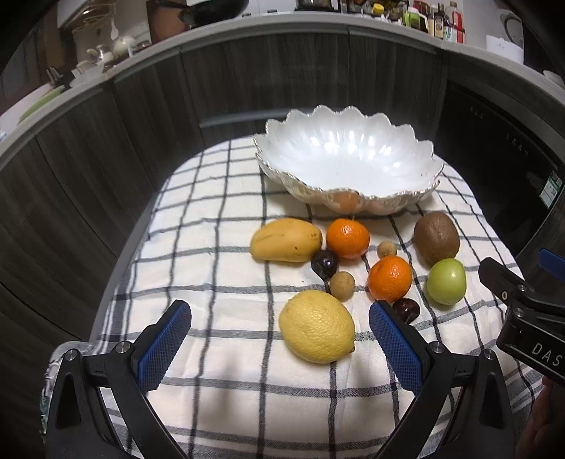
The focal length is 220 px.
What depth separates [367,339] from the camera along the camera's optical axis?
17.3 cm

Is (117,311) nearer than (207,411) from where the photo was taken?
No

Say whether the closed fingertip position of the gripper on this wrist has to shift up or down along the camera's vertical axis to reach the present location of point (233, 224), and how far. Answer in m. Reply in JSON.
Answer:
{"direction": "up", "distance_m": 0.055}

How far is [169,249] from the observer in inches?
10.38

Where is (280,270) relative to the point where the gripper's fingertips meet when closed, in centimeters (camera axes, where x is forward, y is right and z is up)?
(10.3, 0.1, 0.2)

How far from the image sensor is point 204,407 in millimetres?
141

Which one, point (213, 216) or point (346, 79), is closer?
point (213, 216)

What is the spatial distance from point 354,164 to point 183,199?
0.29m

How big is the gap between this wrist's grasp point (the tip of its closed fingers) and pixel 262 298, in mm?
87

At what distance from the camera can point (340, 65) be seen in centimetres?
55.7

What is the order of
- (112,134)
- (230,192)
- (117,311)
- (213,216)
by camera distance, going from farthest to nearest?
(112,134)
(230,192)
(213,216)
(117,311)

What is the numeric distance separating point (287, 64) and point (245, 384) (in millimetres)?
848

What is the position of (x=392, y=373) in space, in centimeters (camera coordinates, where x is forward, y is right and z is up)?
(14.8, 10.0, -12.0)

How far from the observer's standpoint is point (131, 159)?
82.2 centimetres

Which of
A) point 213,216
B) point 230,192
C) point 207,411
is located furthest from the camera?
point 230,192

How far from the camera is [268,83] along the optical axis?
636 mm

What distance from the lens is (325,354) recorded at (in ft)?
0.45

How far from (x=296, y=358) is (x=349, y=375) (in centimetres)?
4.9

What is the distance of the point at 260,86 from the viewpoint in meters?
0.65

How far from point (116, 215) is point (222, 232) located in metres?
0.82

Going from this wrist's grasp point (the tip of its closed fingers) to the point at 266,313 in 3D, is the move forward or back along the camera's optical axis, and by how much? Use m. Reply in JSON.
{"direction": "forward", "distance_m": 0.071}

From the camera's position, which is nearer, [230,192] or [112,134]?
[230,192]

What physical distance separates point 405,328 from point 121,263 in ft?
3.48

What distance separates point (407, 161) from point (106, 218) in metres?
1.03

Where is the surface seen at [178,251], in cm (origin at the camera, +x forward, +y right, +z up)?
(25.9, -13.1, -1.6)

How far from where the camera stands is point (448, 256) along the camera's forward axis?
186mm

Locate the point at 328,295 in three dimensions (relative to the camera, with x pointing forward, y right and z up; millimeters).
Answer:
(162, 37, -44)
